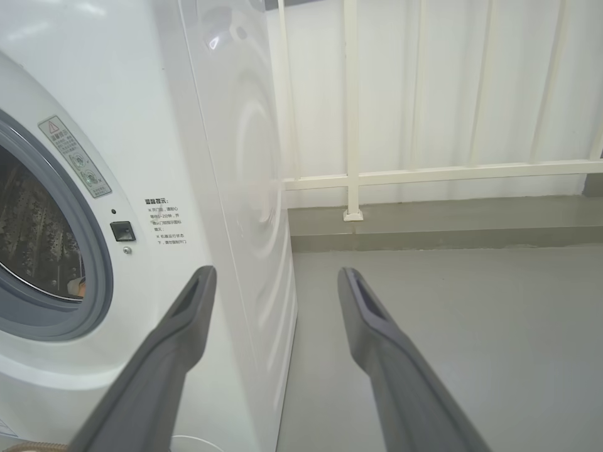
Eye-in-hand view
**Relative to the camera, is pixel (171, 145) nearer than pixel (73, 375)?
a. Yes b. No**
a

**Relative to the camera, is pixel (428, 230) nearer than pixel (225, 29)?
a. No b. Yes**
a

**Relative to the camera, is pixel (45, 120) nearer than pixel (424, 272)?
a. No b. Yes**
b

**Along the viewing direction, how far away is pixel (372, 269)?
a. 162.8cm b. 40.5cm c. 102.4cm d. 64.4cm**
c

